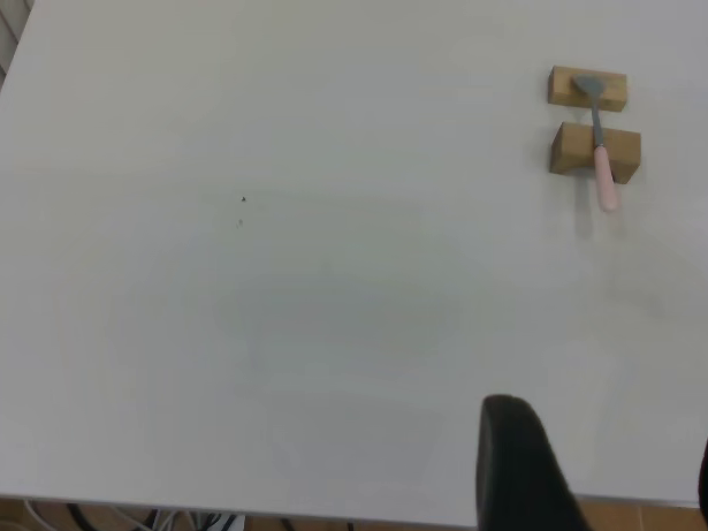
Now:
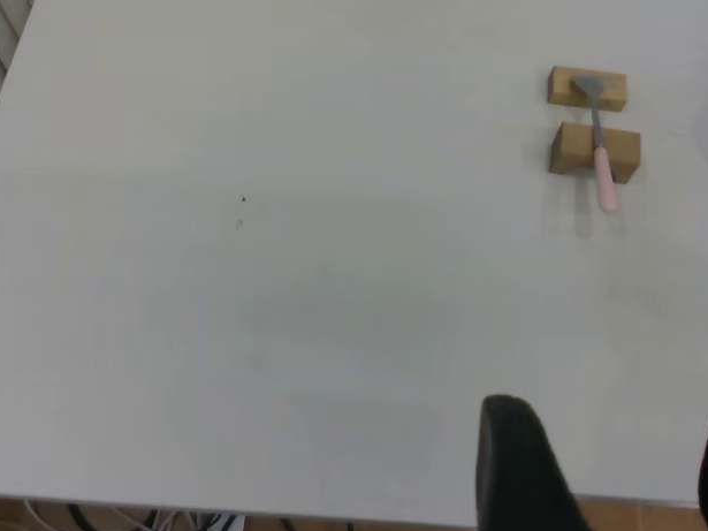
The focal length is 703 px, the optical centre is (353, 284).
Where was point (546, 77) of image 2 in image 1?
[546, 77]
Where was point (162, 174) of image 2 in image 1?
[162, 174]
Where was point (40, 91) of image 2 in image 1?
[40, 91]
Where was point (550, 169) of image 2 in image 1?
[551, 170]
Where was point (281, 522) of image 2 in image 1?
[281, 522]
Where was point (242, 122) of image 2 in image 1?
[242, 122]
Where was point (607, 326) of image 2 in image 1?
[606, 326]
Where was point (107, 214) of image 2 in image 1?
[107, 214]
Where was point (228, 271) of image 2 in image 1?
[227, 271]
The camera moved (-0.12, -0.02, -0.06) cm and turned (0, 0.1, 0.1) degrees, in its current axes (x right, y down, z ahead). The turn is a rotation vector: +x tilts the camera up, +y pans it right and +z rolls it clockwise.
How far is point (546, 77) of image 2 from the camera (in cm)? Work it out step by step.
Same point in image 1: (546, 77)
Lens distortion: small
Corrected for the turn = (546, 77) rotated by (0, -0.1, -0.1) degrees = (544, 77)
Parallax in x = 544 - 546 = -2 px, too small to triangulate
Depth by eye ~ 62.9 cm
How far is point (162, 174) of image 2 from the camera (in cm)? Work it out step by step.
Same point in image 1: (162, 174)
Lens distortion: small
Corrected for the turn = (162, 174) rotated by (0, -0.1, -0.1) degrees = (160, 174)
Parallax in x = 160 - 162 = -2 px, too small to triangulate
Depth by eye ~ 57.7 cm
